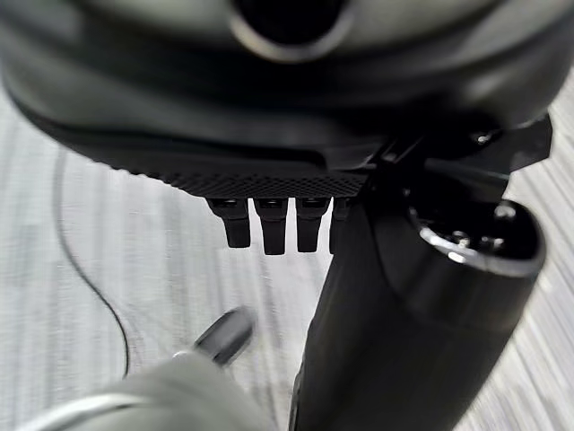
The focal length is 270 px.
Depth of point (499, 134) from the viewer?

5.5 centimeters

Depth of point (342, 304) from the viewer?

7.2 centimeters

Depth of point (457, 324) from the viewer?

5.5 centimeters

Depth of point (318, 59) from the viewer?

4.4 centimeters

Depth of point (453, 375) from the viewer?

6.1 centimeters

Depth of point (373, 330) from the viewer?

6.5 centimeters

